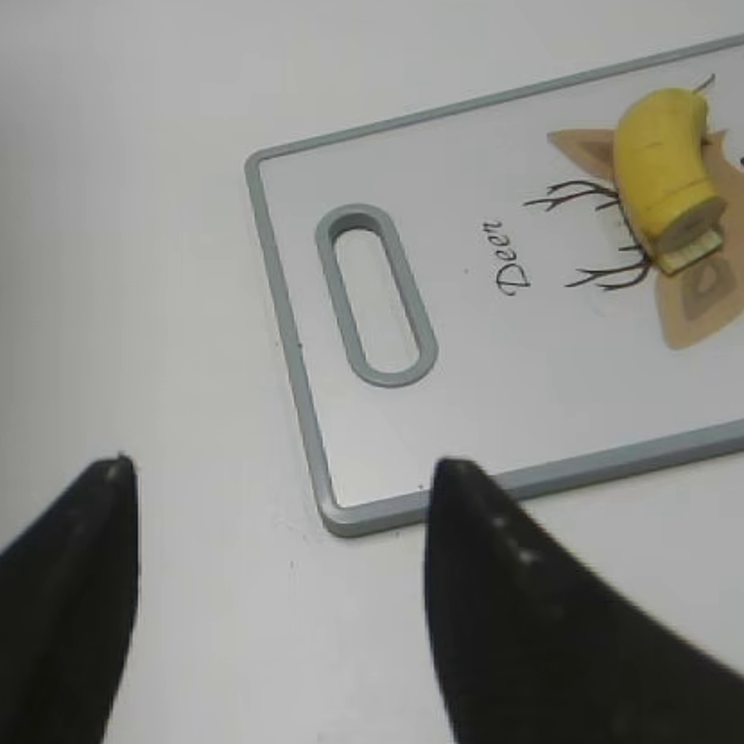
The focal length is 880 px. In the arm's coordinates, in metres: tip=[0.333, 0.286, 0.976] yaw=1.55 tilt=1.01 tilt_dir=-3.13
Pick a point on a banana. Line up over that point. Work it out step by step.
Banana: at (673, 201)
Going straight down, the gripper lands: below the picture
Gap right in the picture ≈ 0.163 m
Gap up in the picture ≈ 0.217 m
Picture right, in the arm's axes = (cos(yaw), sin(yaw)) = (cos(1.55), sin(1.55)) = (0.021, 1.000)
Picture up, in the arm's axes = (-sin(yaw), cos(yaw)) = (-1.000, 0.021)
Move = gap right * picture right + gap up * picture up = 0.163 * (0.021, 1.000) + 0.217 * (-1.000, 0.021) = (-0.214, 0.168) m
Target = tip + move = (0.333, 0.286) + (-0.214, 0.168) = (0.119, 0.454) m
Distance to move = sqrt((-0.214)^2 + 0.168^2) = 0.272 m
Lined up already (within 0.02 m)? 0.272 >= 0.02, so no
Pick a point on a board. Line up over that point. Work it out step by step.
Board: at (556, 363)
Going straight down, the gripper lands: below the picture
Gap right in the picture ≈ 0.109 m
Gap up in the picture ≈ 0.156 m
Picture right, in the arm's axes = (cos(yaw), sin(yaw)) = (cos(1.55), sin(1.55)) = (0.021, 1.000)
Picture up, in the arm's axes = (-sin(yaw), cos(yaw)) = (-1.000, 0.021)
Move = gap right * picture right + gap up * picture up = 0.109 * (0.021, 1.000) + 0.156 * (-1.000, 0.021) = (-0.154, 0.112) m
Target = tip + move = (0.333, 0.286) + (-0.154, 0.112) = (0.179, 0.398) m
Distance to move = sqrt((-0.154)^2 + 0.112^2) = 0.190 m
Lined up already (within 0.02 m)? 0.190 >= 0.02, so no
